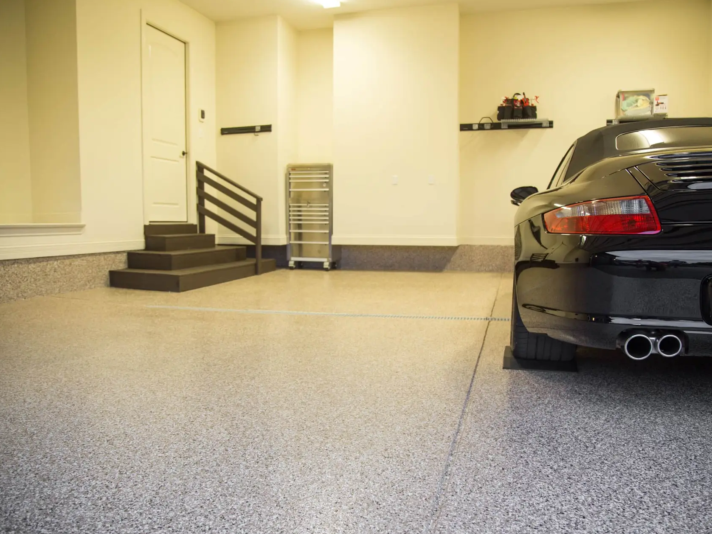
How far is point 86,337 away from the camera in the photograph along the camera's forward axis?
2696 mm

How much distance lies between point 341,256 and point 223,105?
2.70 m

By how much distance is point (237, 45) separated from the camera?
6.65 meters

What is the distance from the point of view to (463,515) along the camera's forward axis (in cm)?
95

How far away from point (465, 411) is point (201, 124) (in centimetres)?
605

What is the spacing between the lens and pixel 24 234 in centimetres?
405

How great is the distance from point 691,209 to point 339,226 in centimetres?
550

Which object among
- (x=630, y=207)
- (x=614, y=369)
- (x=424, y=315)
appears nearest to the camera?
(x=630, y=207)

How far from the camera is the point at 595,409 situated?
154 cm

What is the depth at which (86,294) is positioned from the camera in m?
4.29

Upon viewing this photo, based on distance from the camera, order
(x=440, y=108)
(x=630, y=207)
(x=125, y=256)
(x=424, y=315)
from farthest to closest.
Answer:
(x=440, y=108) → (x=125, y=256) → (x=424, y=315) → (x=630, y=207)

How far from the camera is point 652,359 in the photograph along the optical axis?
7.00ft

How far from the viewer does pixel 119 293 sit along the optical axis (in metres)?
4.35

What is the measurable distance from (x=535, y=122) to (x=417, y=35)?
1932mm

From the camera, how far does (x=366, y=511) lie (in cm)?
98

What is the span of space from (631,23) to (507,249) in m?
3.27

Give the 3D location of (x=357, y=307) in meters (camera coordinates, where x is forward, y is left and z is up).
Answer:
(3.70, -0.01, -0.31)

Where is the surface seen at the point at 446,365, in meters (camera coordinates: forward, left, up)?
(2.10, -0.41, -0.44)

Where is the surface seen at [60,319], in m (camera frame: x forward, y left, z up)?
(3.20, 1.95, -0.35)

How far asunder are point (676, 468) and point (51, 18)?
19.4 feet

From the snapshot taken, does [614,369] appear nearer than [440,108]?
Yes

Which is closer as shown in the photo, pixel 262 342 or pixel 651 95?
pixel 262 342

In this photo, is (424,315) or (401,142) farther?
(401,142)
